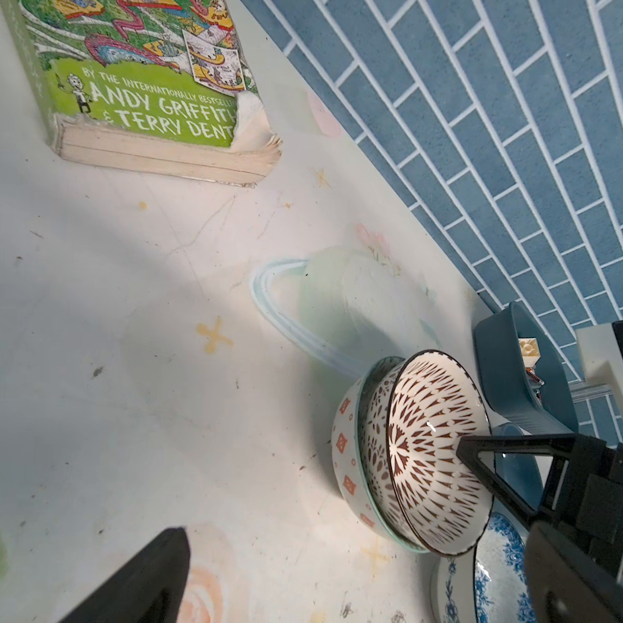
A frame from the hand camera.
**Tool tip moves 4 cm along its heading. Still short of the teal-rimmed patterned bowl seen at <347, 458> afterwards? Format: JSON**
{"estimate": true}

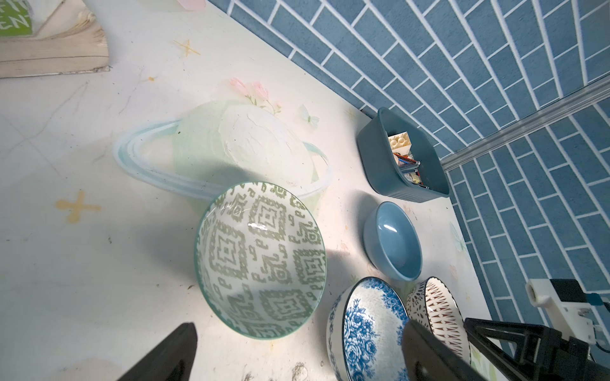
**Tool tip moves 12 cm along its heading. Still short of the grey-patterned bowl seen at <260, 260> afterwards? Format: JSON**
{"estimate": false}

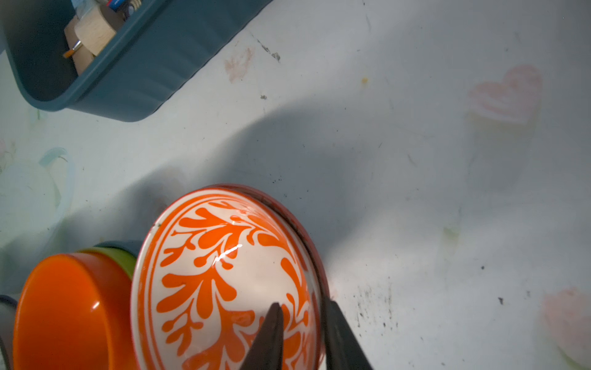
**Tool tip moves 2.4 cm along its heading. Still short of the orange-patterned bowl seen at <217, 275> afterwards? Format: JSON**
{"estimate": true}

